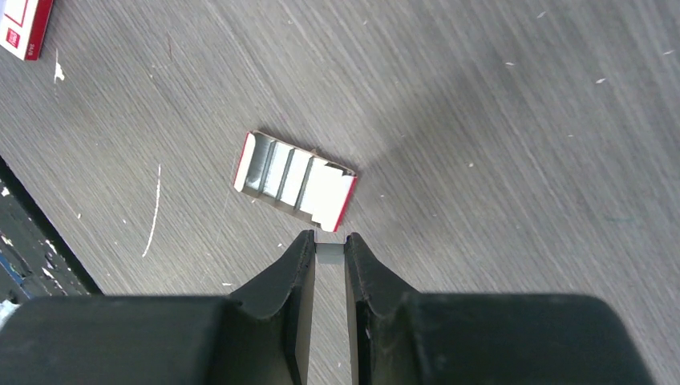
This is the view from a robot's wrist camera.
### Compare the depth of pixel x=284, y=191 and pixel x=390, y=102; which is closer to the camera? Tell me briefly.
Pixel x=390, y=102 sits closer.

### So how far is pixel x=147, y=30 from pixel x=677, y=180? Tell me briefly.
Close to 30.7 centimeters.

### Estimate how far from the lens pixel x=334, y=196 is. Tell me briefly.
The depth is 20.7 centimeters.

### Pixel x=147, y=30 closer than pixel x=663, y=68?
no

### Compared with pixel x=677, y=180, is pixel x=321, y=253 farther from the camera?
no

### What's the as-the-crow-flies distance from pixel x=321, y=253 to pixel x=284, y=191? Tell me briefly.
Around 9.0 centimeters, point to point.

